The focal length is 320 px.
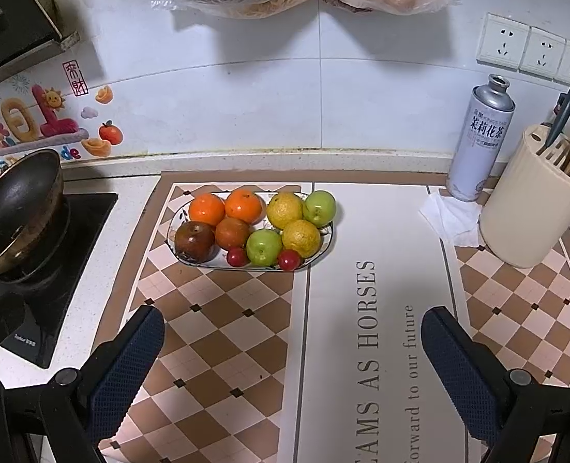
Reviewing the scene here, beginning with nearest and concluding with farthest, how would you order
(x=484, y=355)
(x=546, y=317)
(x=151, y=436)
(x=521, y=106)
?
(x=484, y=355) → (x=151, y=436) → (x=546, y=317) → (x=521, y=106)

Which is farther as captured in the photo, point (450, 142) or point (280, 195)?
point (450, 142)

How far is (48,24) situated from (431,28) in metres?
0.59

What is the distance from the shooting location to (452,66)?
425mm

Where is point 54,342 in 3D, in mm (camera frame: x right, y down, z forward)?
(-405, 200, 432)

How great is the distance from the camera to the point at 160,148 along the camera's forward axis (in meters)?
0.63

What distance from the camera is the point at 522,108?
0.45 m

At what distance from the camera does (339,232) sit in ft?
1.75

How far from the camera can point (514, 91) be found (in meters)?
0.43

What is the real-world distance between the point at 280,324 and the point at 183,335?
145mm

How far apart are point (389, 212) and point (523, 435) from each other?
0.53 m

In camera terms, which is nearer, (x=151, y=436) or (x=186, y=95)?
(x=151, y=436)

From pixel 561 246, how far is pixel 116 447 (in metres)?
0.84

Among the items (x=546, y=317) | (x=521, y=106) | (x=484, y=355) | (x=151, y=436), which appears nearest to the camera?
(x=484, y=355)

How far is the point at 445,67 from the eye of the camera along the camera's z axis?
0.43 m

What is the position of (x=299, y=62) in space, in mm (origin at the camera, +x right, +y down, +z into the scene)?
(23, -269, 460)

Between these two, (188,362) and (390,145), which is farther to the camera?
(390,145)

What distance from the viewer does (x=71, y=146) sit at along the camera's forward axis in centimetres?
62.8

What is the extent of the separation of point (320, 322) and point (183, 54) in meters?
0.48

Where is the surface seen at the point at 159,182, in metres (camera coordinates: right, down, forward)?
(-0.271, -0.104, 0.650)

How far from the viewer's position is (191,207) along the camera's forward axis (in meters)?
0.53

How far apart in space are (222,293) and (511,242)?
0.47 m

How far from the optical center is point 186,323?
1.490 ft
